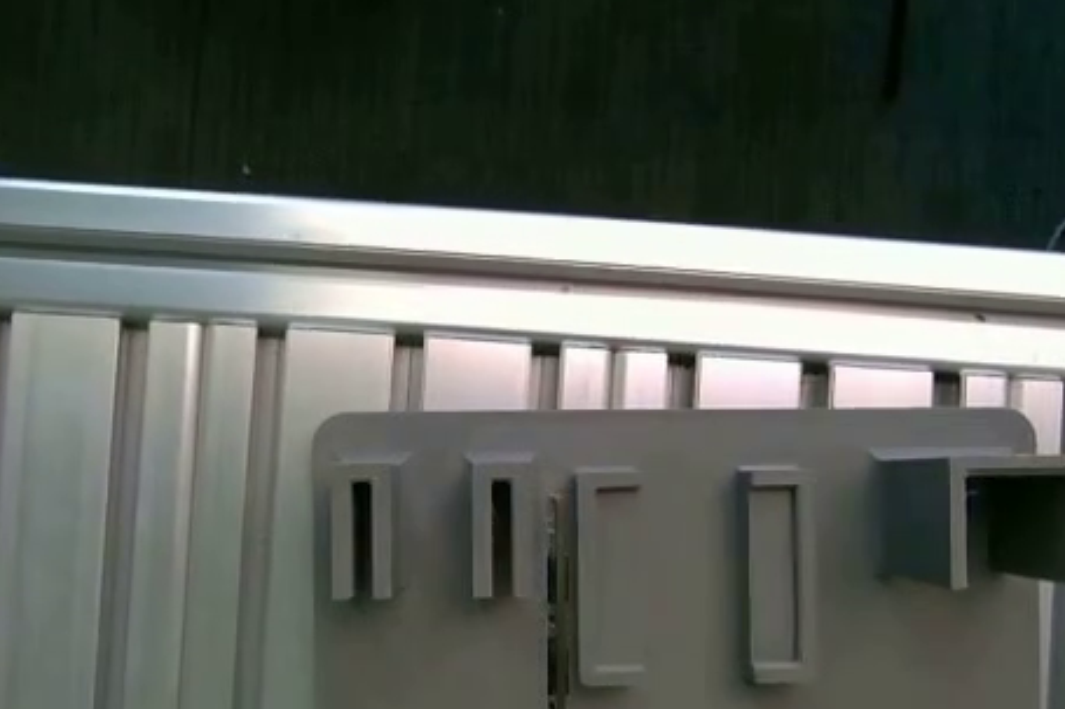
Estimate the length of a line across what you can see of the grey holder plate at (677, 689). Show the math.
True size ≈ 20.5 cm
Edges: (318, 692), (1037, 688)
Apparent size = sqrt((1037 - 318)^2 + (692 - 688)^2) = 719 px
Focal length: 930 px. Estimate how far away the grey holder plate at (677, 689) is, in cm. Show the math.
Distance = focal length * true size / apparent size = 930 * 20.5 / 719 = 26.5 cm
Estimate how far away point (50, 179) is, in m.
1.100
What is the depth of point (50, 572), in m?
0.262
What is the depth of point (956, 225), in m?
1.128
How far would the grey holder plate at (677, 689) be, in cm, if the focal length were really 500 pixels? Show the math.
Distance = focal length * true size / apparent size = 500 * 20.5 / 719 = 14.3 cm
